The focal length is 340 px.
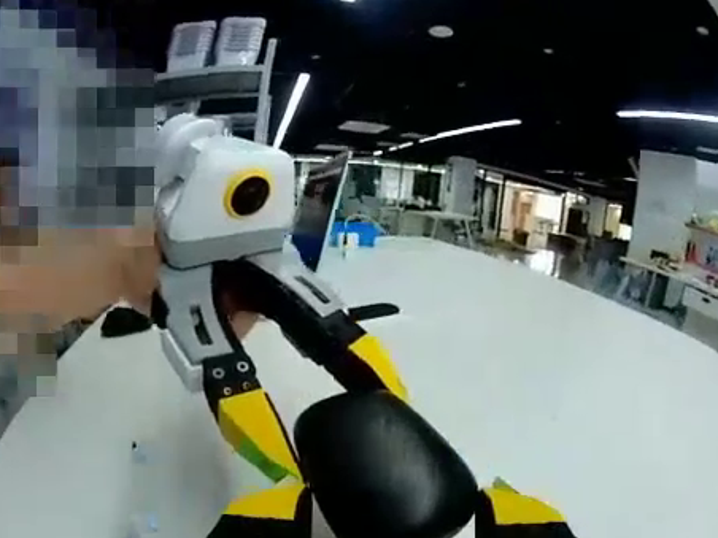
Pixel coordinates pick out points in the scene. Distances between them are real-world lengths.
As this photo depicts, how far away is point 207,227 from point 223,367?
69mm

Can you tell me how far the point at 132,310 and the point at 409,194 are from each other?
536.3 centimetres

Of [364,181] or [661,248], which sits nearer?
[661,248]

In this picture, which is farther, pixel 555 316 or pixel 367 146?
pixel 367 146

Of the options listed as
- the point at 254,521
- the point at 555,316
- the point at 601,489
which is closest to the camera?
the point at 254,521

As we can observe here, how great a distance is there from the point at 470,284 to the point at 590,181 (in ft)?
17.559

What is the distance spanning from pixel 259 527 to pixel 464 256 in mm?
1141

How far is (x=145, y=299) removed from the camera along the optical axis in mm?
172

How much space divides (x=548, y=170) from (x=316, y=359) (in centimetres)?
571.7

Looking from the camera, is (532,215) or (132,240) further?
(532,215)

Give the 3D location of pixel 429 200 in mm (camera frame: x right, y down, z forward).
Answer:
(1138, -1158, 5415)

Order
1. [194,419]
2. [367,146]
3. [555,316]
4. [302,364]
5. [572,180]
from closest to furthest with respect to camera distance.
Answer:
[194,419] → [302,364] → [555,316] → [572,180] → [367,146]

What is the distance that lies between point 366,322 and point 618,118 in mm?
4526

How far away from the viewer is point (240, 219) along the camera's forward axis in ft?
0.546

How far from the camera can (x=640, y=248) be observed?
347.0cm

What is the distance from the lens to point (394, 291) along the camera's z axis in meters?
0.654

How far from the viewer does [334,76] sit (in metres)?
3.743

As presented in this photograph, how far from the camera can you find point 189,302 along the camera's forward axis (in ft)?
0.492

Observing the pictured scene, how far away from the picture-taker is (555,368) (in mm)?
348

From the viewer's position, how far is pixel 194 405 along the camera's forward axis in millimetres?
270

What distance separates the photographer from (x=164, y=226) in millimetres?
145

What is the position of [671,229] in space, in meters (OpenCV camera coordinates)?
(3.984, -0.785, 2.953)

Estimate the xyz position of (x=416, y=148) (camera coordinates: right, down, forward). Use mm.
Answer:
(937, -2125, 5503)
